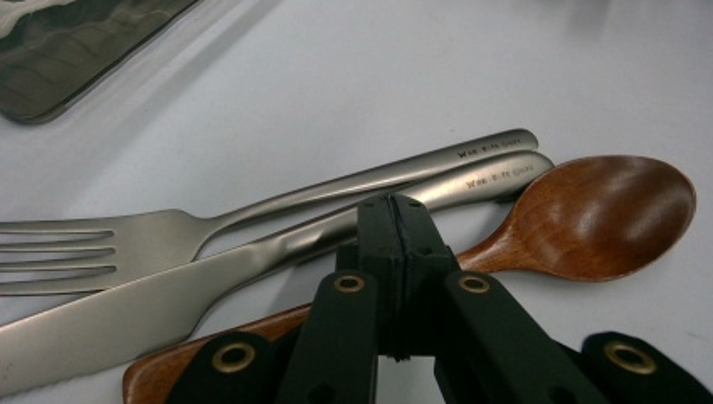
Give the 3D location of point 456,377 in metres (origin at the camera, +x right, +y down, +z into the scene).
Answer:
(0.018, 0.032, 0.067)

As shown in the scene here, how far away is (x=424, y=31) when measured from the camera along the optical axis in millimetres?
179

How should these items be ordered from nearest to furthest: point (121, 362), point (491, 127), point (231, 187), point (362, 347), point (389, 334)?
1. point (362, 347)
2. point (389, 334)
3. point (121, 362)
4. point (231, 187)
5. point (491, 127)

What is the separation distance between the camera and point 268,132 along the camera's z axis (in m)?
0.141

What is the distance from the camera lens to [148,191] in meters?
0.124

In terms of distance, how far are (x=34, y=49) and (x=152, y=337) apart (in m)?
0.099

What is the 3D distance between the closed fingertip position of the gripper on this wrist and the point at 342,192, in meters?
0.022

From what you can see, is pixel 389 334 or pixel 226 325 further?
pixel 226 325

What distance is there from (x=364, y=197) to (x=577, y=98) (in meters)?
0.117

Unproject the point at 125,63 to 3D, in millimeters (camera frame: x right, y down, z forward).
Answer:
(-95, -57, 148)

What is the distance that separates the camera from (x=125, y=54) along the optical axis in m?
0.146

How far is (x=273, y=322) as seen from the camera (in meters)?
0.084

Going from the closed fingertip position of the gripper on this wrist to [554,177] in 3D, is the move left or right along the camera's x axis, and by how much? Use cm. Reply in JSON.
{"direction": "right", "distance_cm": 6.0}

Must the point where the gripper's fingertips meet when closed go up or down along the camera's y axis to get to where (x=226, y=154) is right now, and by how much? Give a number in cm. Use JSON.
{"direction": "up", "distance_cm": 2.5}

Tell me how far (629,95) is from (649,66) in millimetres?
29

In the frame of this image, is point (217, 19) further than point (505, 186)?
Yes

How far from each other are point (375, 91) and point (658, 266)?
0.412ft

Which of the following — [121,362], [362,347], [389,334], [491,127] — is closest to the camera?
[362,347]

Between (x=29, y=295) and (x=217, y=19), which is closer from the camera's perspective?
(x=29, y=295)

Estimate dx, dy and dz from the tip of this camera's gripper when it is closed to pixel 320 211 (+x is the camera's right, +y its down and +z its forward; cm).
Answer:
(-2.2, -0.4, 1.1)

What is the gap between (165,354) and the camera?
95 millimetres

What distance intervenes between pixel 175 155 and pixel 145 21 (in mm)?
63

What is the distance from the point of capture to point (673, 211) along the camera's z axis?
0.120 metres

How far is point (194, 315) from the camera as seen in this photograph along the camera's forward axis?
0.104 m

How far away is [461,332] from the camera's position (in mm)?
62

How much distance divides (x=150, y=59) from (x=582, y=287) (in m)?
0.188

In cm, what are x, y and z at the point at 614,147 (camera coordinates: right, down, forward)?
(11.1, -2.4, 15.6)
